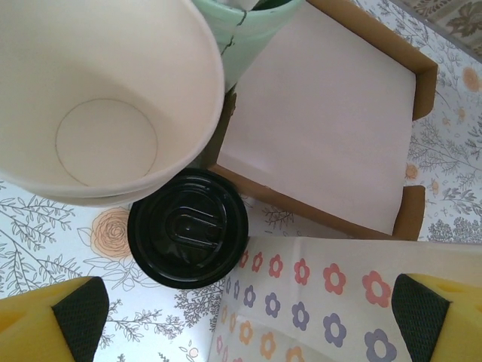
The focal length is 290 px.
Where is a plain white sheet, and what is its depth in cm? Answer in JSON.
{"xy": [324, 128], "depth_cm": 27.1}
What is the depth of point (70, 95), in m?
0.155
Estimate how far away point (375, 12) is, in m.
0.384
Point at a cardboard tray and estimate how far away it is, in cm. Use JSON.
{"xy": [423, 75], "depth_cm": 33.2}
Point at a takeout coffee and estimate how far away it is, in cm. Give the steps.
Position in the image: (189, 227)
Opposite edges: (139, 267), (240, 198)
Size in pixels = √((240 - 139)² + (267 - 198)²) = 122 px
Physical size ≈ 9.1 cm
Distance = focal length × physical size / size in pixels = 290 × 9.1 / 122 = 21.6 cm
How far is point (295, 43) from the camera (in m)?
0.265
